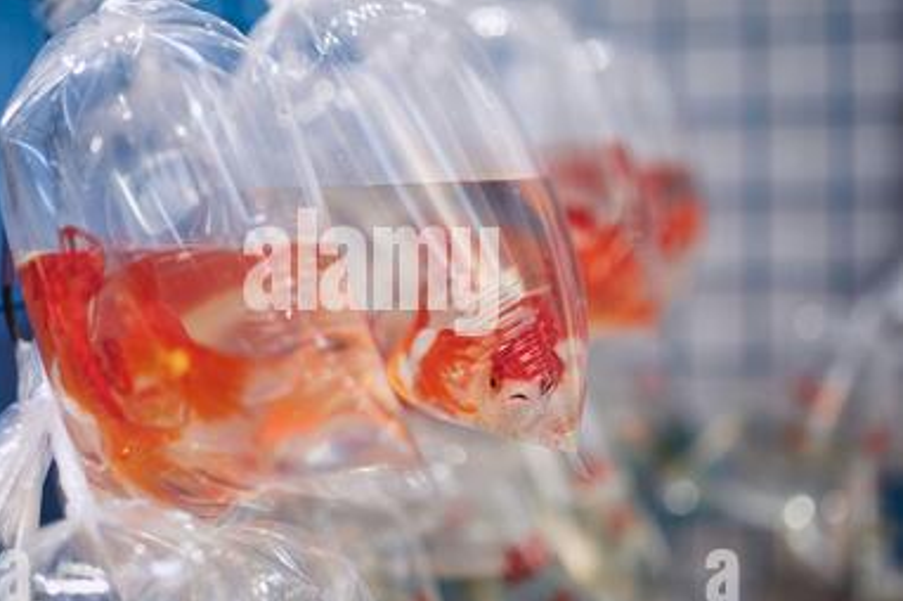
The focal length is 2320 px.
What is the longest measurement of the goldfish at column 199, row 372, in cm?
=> I'd guess 15.4 cm.
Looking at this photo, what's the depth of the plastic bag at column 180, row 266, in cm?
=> The depth is 87.1 cm.
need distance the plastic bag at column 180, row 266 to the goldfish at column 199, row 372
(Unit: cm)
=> Around 4.1 cm, point to point.
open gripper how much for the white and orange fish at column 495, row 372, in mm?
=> I'd estimate 48 mm.
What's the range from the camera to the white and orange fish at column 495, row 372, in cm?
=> Maybe 87.3 cm.
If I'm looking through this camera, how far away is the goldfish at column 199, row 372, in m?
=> The goldfish at column 199, row 372 sits about 0.865 m away.
